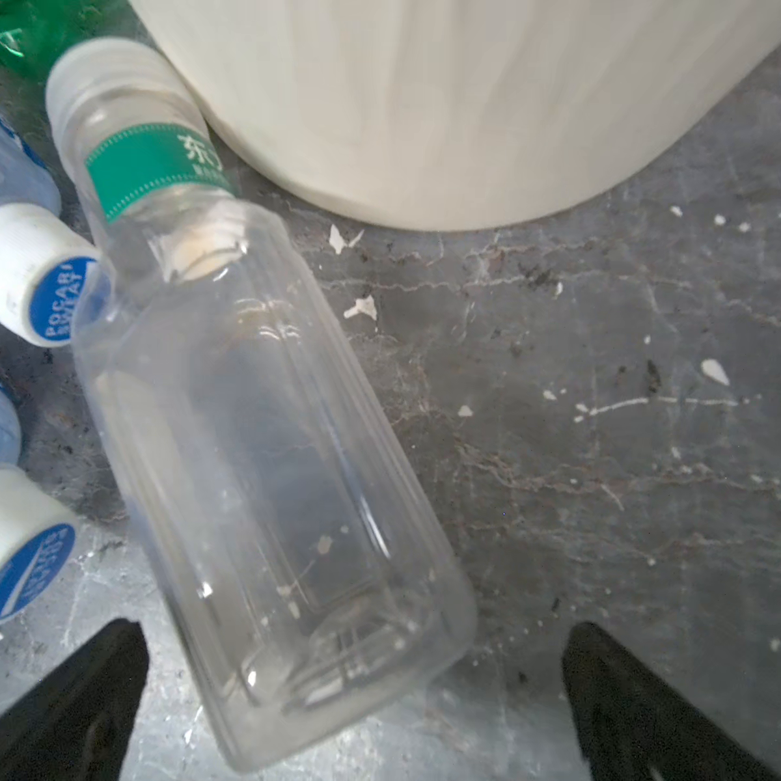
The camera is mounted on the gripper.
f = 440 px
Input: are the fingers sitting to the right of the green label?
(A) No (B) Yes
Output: B
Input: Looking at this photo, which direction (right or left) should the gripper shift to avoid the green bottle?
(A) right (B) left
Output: A
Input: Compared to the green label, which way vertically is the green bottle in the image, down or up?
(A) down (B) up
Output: B
